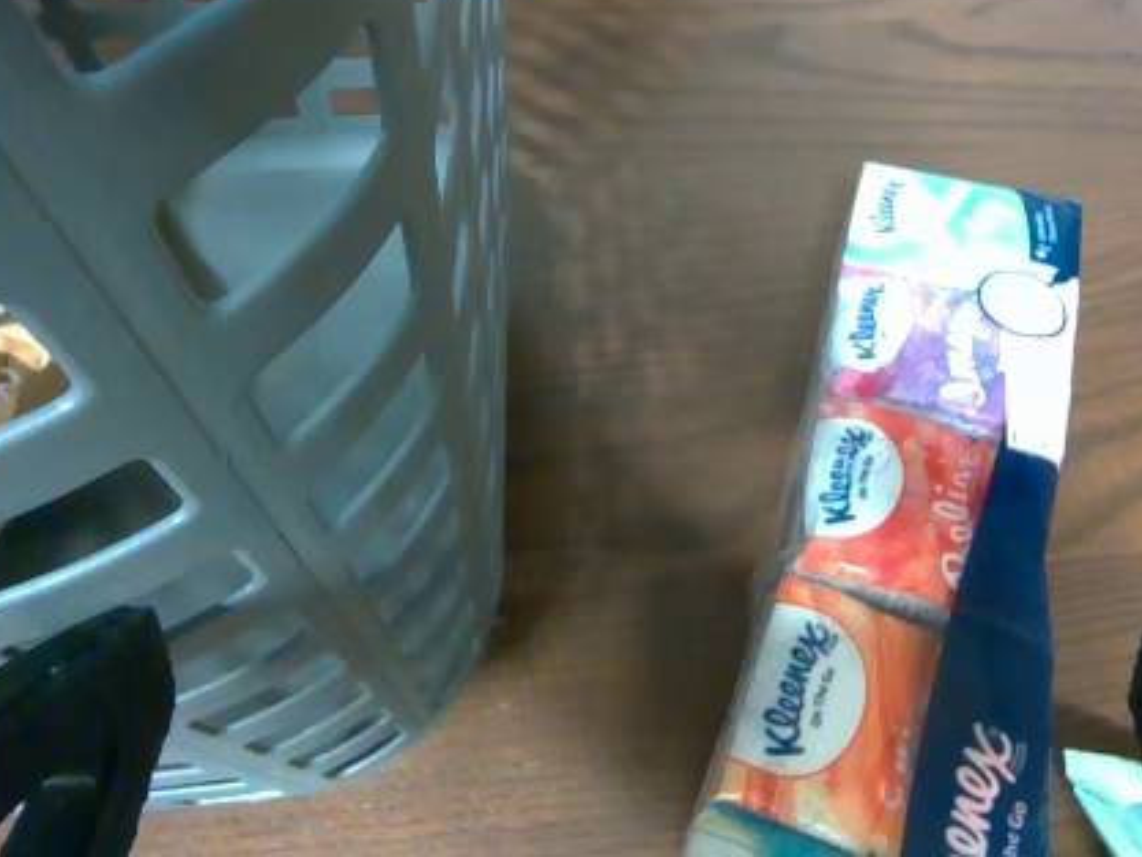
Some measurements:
Is a leftward sweep from the image centre the one that risks meeting the pale green packet seen at (1113, 784)?
Answer: no
If the image were rotated 180 degrees in its own plane, which side of the red packet seen at (894, 469) would the pale green packet seen at (1113, 784) be on, right or left?
Answer: left
